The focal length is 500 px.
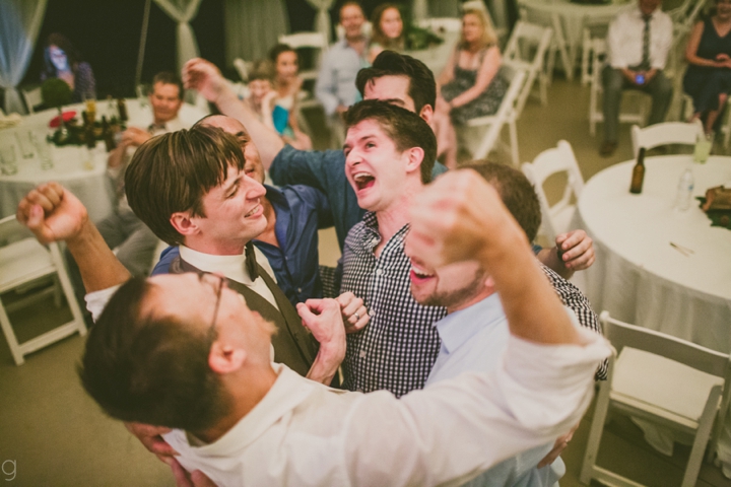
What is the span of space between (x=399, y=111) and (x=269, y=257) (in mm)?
622

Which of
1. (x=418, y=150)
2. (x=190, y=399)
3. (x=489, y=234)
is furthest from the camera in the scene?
(x=418, y=150)

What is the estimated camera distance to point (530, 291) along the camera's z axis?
1.76 ft

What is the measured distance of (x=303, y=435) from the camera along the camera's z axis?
720mm

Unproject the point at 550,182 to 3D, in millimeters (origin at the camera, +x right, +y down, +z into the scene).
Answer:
(1684, -558, 4586)

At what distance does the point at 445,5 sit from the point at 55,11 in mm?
5496

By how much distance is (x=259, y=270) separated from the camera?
4.65 feet

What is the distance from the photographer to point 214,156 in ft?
4.06

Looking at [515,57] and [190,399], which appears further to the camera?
[515,57]

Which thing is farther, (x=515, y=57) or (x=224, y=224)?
(x=515, y=57)

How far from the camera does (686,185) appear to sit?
96.7 inches

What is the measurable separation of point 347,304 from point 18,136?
3.39m

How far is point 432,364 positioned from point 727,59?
5019 mm

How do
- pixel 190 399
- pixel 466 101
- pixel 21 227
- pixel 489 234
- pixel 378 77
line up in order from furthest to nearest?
pixel 466 101 > pixel 21 227 > pixel 378 77 > pixel 190 399 > pixel 489 234

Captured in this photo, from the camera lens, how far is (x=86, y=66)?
201 inches

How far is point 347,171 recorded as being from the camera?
62.6 inches

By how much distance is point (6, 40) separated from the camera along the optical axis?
5051 mm

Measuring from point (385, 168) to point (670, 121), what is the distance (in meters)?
5.50

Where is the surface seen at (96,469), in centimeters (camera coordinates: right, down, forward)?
(-127, 107, 238)

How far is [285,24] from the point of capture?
22.8ft

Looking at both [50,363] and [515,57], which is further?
[515,57]

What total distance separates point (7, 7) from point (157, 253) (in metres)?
3.88

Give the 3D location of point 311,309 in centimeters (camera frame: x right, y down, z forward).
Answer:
(-14, 17, 130)
